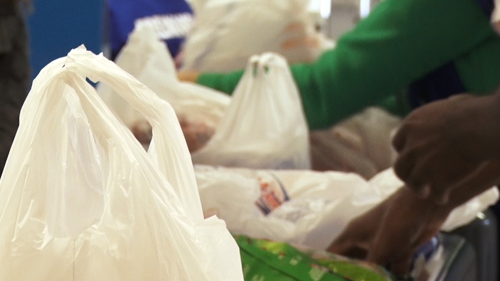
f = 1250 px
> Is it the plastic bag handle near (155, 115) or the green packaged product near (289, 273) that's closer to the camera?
Pretty sure it's the plastic bag handle.
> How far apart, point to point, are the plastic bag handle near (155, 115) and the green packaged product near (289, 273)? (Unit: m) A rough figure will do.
That's roughly 0.5 meters.
